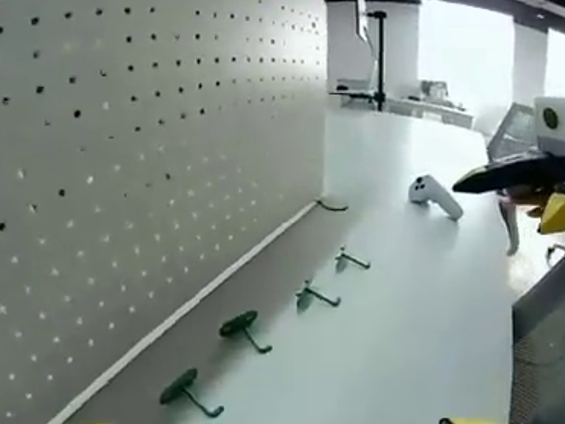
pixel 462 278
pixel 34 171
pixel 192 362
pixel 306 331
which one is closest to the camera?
pixel 34 171

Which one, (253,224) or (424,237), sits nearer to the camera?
(253,224)

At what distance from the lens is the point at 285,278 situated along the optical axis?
391 millimetres

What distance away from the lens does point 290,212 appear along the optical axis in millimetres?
511

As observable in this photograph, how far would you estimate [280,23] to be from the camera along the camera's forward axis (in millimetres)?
375

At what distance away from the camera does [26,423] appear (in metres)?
0.161

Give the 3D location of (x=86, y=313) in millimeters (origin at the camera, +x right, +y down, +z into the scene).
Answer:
(-164, 77, 222)

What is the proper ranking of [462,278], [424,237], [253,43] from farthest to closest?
[424,237] → [462,278] → [253,43]

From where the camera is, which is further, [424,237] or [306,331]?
[424,237]

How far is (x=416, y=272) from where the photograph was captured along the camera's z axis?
15.74 inches

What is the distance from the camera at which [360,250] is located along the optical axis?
44.9 cm

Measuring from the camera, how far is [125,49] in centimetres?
21.0

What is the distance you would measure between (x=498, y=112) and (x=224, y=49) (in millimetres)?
5563

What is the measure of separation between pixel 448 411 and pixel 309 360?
13.9cm

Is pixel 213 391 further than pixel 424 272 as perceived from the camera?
No

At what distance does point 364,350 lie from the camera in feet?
0.932

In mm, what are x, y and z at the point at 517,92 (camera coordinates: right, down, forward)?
(3758, -2195, 3993)

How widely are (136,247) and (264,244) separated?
0.717 feet

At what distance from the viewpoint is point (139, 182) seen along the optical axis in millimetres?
256

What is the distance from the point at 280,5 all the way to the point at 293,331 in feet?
1.314

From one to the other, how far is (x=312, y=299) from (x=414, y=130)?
1.274m

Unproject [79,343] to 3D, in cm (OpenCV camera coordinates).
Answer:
(-17.4, 10.3, 21.7)

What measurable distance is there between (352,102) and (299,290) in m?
2.089
